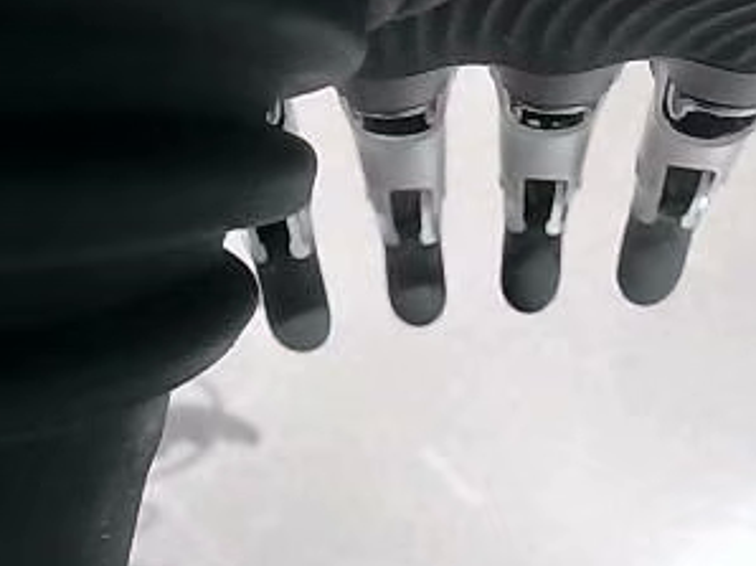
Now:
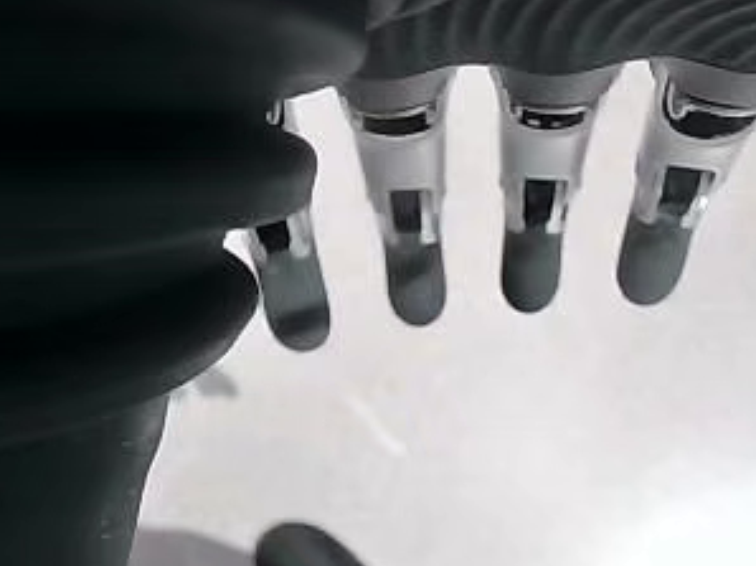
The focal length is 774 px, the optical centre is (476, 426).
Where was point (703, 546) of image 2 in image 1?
out of view
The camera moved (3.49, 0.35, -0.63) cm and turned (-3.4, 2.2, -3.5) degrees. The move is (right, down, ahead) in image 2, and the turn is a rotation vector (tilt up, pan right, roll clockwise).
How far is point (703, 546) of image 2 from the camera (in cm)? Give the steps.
Match in image 1: out of view, so can't triangulate
Depth ≈ 60.0 cm
